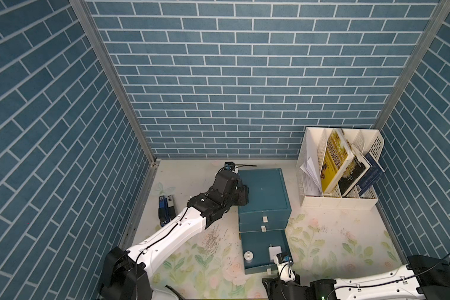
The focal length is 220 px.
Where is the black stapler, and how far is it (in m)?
(170, 197), 1.027 m
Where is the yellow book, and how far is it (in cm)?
(339, 154), 93.4 cm
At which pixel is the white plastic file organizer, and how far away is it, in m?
(337, 168), 0.945 m
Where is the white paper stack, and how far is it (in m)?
(307, 166), 0.854 m
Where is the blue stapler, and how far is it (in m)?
(163, 203), 1.020 m
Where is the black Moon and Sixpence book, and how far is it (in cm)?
(354, 171), 97.5 cm
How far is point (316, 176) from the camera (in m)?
0.89
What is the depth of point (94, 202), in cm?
80.1
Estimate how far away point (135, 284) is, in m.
0.40
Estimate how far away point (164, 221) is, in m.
0.96
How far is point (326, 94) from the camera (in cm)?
97.9
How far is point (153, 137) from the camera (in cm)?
116.4
